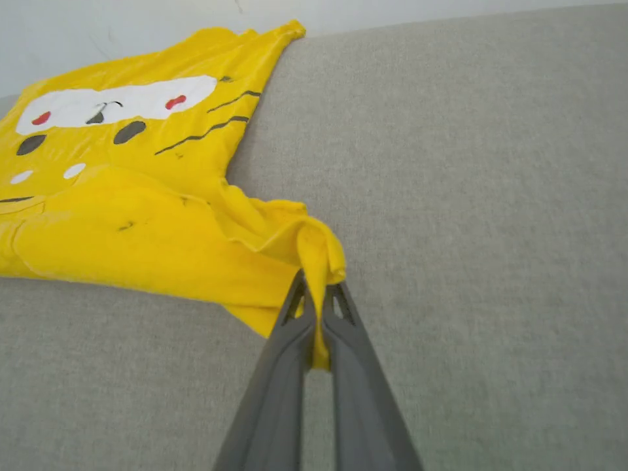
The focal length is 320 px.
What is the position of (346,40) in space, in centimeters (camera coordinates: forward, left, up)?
(33.8, -3.4, 20.7)

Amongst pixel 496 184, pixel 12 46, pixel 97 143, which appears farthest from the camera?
pixel 12 46

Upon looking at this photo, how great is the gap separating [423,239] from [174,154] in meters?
0.19

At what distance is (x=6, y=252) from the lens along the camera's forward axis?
20.5cm

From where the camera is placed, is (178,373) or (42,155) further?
(42,155)

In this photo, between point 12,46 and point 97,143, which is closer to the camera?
point 97,143

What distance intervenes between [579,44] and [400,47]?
0.16 metres

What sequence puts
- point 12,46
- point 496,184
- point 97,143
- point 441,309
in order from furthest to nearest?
point 12,46 → point 97,143 → point 496,184 → point 441,309

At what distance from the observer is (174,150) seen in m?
0.24

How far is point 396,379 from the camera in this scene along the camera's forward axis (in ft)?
0.48

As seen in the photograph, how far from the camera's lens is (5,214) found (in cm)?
23.6

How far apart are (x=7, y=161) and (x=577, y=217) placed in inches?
17.93

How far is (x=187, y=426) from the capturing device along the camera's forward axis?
15.6cm

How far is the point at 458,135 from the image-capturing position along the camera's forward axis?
0.22 meters

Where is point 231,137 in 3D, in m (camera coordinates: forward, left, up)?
(0.245, 0.063, 0.074)

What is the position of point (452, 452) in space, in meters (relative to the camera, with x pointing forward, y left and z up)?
(0.130, -0.057, -0.089)

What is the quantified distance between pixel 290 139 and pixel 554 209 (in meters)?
0.18

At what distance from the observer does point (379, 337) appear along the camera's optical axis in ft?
0.51

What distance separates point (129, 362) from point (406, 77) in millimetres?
290

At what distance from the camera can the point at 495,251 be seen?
6.60 inches

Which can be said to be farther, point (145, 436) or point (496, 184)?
point (496, 184)

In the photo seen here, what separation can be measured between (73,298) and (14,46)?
60.9cm

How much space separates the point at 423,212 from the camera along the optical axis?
18.8cm
